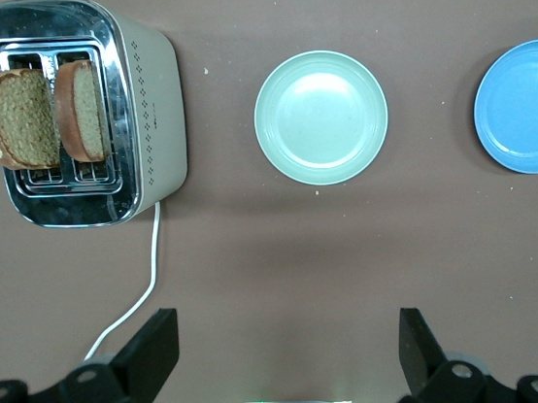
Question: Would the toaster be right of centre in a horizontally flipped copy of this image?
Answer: Yes.

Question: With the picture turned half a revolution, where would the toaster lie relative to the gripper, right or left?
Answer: Right.

